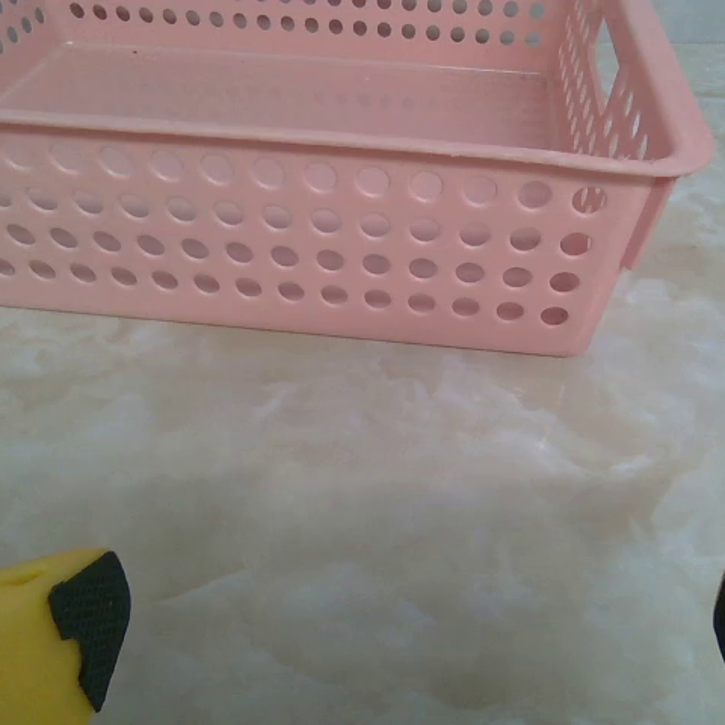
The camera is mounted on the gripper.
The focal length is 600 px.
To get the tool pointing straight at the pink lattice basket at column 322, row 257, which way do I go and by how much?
Left 31 millimeters, then up 20 millimeters.
